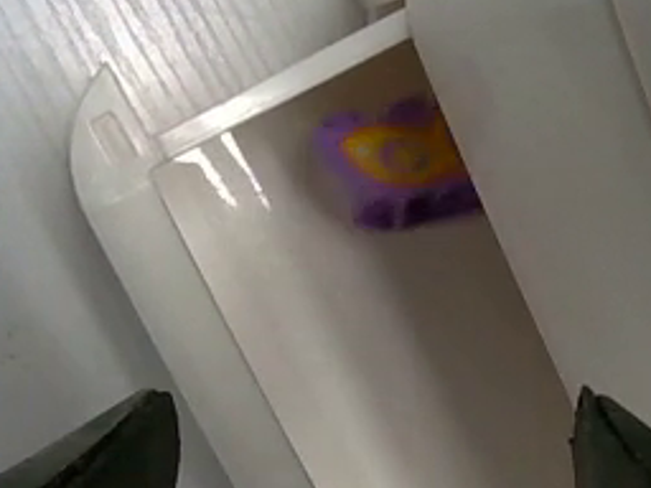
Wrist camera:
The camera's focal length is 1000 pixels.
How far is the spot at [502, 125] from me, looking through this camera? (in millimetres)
approximately 175 mm
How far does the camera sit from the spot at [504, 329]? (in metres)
approximately 0.288 m
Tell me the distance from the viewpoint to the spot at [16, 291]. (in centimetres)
approximately 25.8 cm
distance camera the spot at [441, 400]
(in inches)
approximately 11.3 in
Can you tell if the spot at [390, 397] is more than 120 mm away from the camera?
yes
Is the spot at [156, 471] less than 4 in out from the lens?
no
